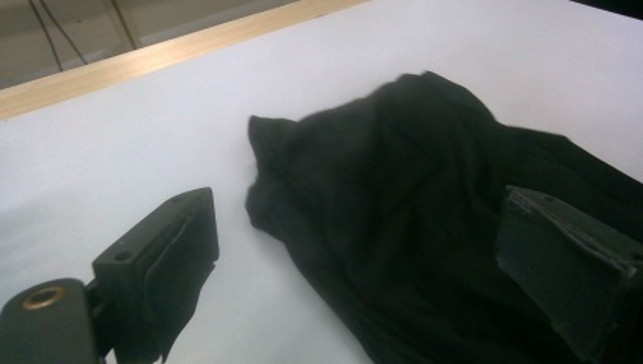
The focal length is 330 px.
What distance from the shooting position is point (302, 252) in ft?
0.58

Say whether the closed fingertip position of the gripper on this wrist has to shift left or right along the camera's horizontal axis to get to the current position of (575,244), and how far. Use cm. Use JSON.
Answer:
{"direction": "right", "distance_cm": 4.2}

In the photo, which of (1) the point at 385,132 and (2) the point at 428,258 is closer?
(2) the point at 428,258

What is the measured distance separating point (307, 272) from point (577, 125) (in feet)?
0.81

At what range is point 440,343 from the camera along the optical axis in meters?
0.13

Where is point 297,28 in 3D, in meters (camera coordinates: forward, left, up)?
(0.371, 0.027, 0.175)

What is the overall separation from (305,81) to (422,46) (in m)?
0.14

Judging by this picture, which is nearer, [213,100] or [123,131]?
[123,131]

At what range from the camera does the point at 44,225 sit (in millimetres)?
197

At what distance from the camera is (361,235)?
179 millimetres

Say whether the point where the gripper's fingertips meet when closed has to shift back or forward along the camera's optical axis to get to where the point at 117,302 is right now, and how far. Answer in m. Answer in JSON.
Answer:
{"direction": "back", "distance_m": 0.050}

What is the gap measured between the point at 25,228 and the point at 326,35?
12.17 inches

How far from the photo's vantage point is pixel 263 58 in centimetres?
32.6

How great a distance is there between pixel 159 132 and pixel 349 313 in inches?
7.74

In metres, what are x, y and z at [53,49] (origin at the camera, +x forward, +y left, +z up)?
(1.090, 0.896, 0.445)

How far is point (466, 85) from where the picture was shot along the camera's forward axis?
0.971 feet

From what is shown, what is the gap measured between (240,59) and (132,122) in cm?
12.0

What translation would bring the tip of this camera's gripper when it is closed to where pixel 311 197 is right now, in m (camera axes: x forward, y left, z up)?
(0.086, 0.016, -0.002)

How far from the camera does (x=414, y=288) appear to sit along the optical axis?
0.16 meters

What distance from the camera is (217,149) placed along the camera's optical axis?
0.791ft

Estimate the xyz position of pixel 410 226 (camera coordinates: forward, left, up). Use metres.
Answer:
(0.182, -0.049, -0.025)

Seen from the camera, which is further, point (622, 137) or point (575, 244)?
point (622, 137)

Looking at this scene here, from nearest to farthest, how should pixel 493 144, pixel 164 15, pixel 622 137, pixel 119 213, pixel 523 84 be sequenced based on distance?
pixel 119 213, pixel 493 144, pixel 622 137, pixel 523 84, pixel 164 15

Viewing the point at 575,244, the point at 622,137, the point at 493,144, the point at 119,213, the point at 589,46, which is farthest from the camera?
the point at 589,46

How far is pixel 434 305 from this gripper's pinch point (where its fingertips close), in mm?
72

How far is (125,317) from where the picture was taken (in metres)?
0.06

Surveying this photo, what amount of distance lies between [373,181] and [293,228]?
0.06 metres
